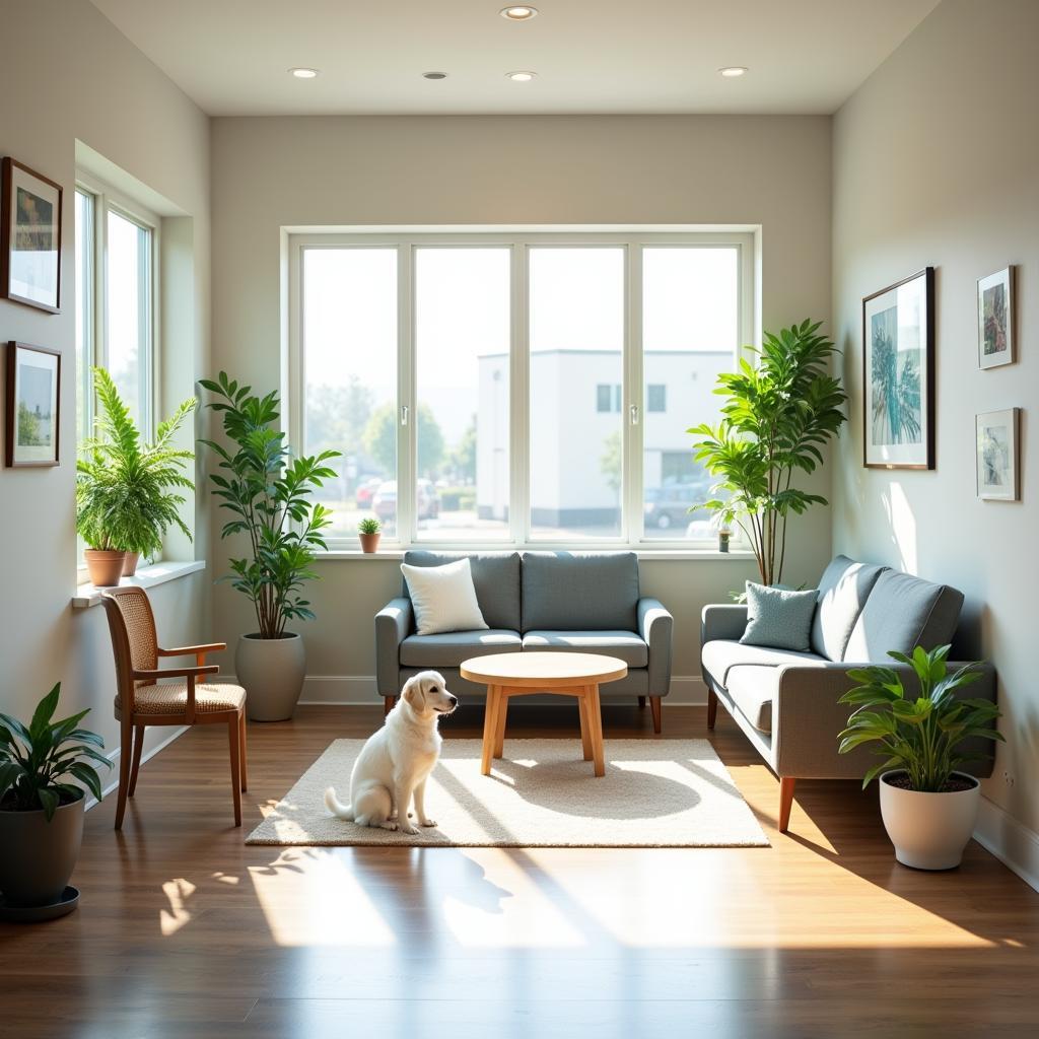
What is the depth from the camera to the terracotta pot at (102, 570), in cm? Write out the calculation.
Edges: (84, 558), (125, 558)
True size across the line of sight ≈ 17.4 cm
Size in pixels = 125 − 84 = 41 px
Focal length ≈ 1150 px
Distance = focal length × true size ÷ size in pixels = 1150 × 17.4 ÷ 41 = 488.0 cm
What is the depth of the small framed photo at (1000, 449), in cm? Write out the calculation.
Edges: (997, 410), (998, 502)
True size across the line of sight ≈ 32.5 cm
Size in pixels = √((998 − 997)² + (502 − 410)²) = 92 px
Distance = focal length × true size ÷ size in pixels = 1150 × 32.5 ÷ 92 = 406.2 cm
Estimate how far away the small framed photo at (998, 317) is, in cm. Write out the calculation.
Edges: (995, 272), (997, 368)
True size across the line of sight ≈ 34.6 cm
Size in pixels = √((997 − 995)² + (368 − 272)²) = 96 px
Distance = focal length × true size ÷ size in pixels = 1150 × 34.6 ÷ 96 = 414.5 cm
